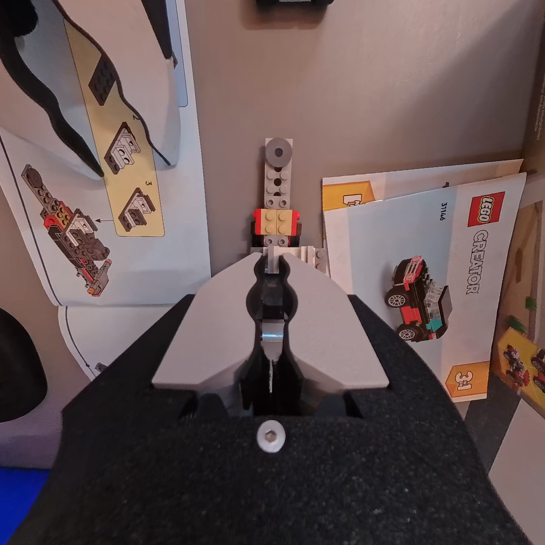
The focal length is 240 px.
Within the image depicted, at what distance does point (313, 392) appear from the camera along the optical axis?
7.1 centimetres

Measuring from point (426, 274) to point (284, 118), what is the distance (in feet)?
0.481

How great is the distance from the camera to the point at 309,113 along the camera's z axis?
0.463 feet

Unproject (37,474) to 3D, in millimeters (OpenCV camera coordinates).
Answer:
(-252, 218, 261)

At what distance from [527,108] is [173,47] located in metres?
0.205

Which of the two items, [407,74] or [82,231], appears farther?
[82,231]

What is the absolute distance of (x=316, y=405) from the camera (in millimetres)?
74

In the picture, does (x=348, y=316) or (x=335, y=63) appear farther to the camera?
(x=335, y=63)

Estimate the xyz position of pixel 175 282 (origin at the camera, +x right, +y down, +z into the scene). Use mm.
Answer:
(-73, 8, 181)

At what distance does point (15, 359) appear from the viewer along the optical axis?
0.197m

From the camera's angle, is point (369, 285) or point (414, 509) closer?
point (414, 509)

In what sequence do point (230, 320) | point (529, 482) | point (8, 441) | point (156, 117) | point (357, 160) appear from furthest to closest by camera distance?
point (529, 482)
point (8, 441)
point (357, 160)
point (156, 117)
point (230, 320)

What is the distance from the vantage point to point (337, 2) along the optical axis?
0.402 feet

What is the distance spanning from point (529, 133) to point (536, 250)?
2.78 inches

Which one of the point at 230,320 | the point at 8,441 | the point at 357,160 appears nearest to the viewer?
the point at 230,320

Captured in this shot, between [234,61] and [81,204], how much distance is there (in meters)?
0.132

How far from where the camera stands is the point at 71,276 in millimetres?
181

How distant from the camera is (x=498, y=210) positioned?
156 mm

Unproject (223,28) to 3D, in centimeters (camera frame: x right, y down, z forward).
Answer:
(-2.6, -12.9, 12.8)

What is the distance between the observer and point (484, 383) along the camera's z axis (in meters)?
0.211

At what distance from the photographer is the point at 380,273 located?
177 millimetres

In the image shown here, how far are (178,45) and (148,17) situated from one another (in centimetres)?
4.9

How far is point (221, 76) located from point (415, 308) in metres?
0.206
